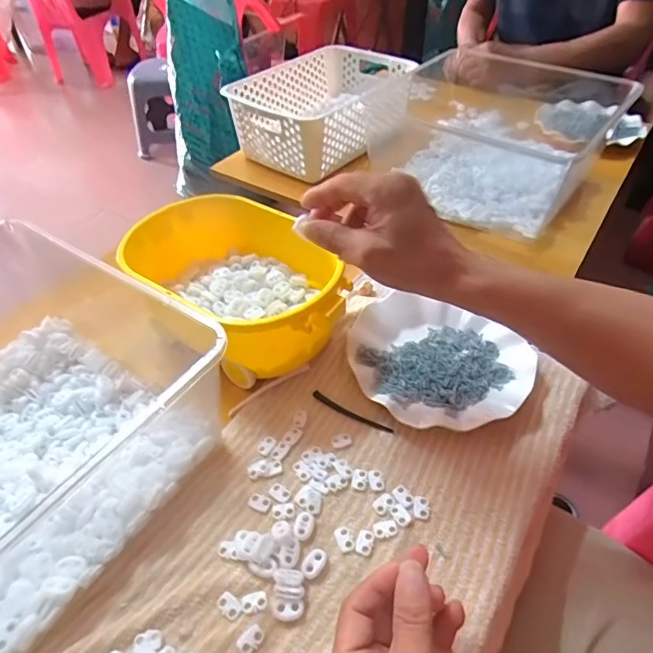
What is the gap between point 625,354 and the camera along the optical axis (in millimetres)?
333

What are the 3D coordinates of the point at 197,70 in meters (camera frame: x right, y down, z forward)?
(-0.350, -0.696, 1.286)

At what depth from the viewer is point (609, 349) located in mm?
337

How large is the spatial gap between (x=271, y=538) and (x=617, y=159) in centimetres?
83.5

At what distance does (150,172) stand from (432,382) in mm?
1614

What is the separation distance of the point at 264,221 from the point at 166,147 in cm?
156.7

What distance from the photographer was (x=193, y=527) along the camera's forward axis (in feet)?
1.269

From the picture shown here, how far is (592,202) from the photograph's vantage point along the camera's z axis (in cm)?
71.1

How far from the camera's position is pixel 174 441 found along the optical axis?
1.328 feet

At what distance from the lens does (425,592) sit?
27.4 cm

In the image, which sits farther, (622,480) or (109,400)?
(622,480)

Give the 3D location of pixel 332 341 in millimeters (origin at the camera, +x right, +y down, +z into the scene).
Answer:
(7, 16, 523)

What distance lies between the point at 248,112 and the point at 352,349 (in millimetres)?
466

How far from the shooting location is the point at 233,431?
0.448 metres

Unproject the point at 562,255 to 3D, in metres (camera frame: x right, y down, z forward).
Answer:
(0.318, -0.096, 0.636)

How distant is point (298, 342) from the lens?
0.429 metres

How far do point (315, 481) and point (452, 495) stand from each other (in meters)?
0.116

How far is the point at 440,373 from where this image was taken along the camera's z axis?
18.57 inches

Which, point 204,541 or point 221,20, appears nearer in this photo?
point 204,541

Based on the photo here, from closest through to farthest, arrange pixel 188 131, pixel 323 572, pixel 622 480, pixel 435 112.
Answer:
pixel 323 572, pixel 622 480, pixel 435 112, pixel 188 131

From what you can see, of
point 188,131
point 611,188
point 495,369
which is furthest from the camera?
point 188,131

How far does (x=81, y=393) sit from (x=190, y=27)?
1.134 metres

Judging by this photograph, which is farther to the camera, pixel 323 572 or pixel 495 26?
pixel 495 26
